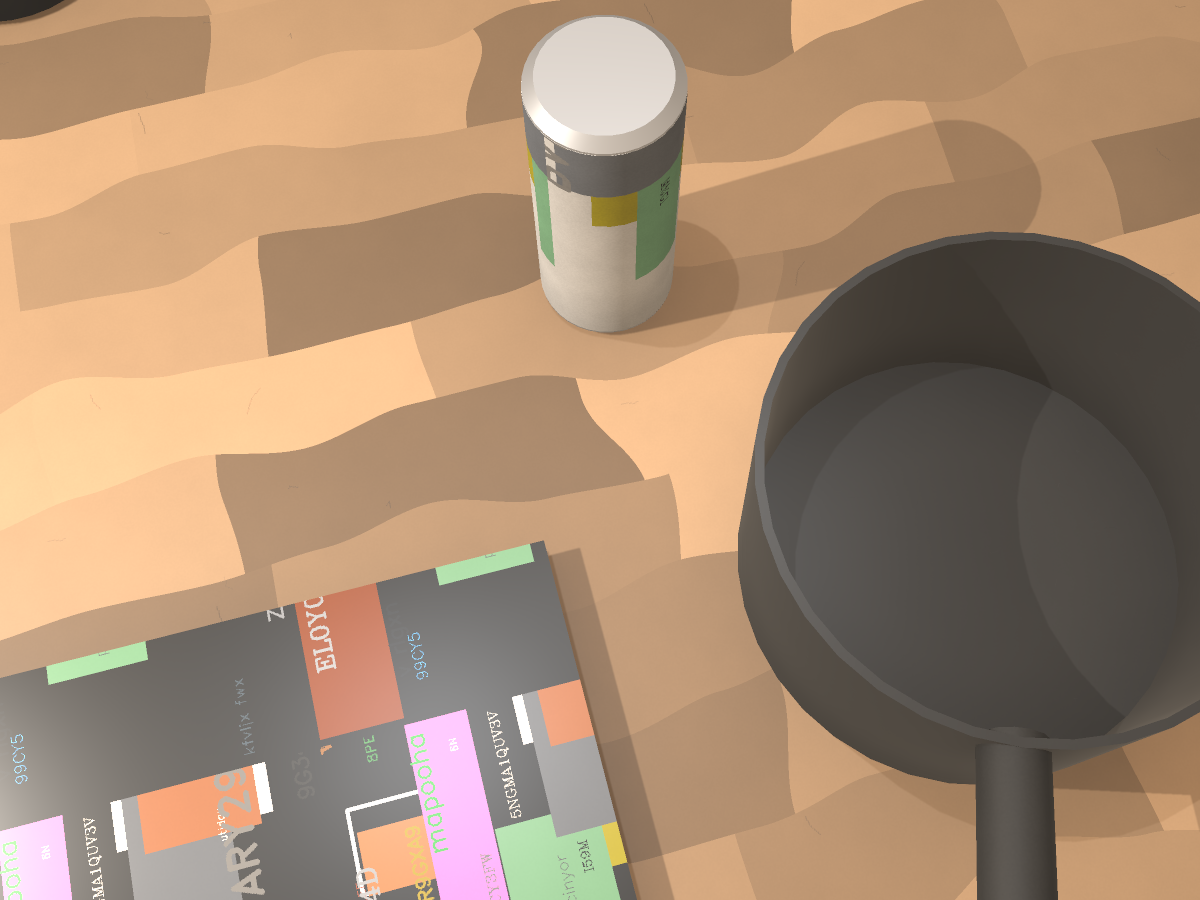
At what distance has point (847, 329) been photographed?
48.3 centimetres

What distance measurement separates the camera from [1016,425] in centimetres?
53.0

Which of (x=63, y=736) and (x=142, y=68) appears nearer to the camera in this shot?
(x=63, y=736)

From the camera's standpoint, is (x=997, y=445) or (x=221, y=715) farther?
(x=997, y=445)

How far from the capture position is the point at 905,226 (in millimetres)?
567

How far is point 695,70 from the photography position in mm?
595

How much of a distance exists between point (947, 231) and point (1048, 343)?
0.257 ft

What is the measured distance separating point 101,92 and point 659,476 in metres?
0.296

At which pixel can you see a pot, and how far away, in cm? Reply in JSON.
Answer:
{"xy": [984, 522], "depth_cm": 51.6}

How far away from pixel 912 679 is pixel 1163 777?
93 millimetres

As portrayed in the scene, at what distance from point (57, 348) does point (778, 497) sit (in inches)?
11.47

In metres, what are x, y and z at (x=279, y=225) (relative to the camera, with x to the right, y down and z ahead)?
(-0.132, -0.093, 0.570)

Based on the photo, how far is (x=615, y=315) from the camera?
533mm

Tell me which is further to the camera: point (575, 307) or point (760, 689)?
point (575, 307)

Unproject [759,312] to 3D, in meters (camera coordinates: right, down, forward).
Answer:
(0.064, -0.055, 0.553)

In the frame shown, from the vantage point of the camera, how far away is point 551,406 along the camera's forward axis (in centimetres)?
53.9

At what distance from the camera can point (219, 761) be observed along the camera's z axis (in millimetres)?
477

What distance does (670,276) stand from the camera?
54.0 cm
